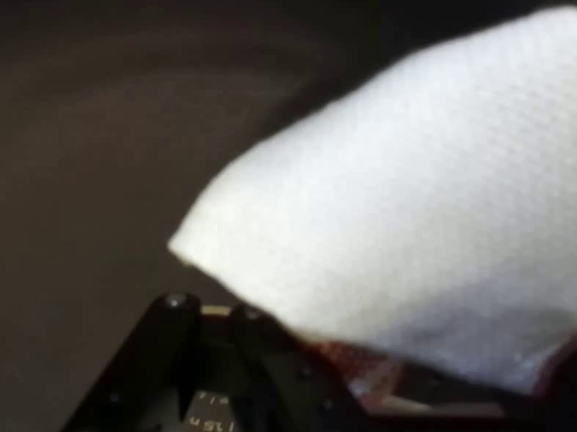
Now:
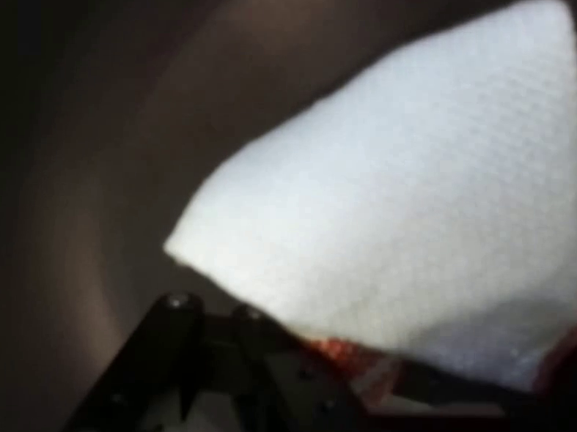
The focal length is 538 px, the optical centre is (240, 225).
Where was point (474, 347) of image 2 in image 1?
moved
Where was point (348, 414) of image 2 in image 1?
on the gripper
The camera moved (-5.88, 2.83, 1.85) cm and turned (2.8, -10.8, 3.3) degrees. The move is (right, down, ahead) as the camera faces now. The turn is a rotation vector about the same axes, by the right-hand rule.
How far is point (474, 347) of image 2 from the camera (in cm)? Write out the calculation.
Same point in image 1: it moved, so can't triangulate
Estimated depth ≈ 11.5 cm
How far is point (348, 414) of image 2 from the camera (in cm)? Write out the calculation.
Same point in image 1: it moves with the camera, so can't triangulate
Estimated depth ≈ 9.1 cm
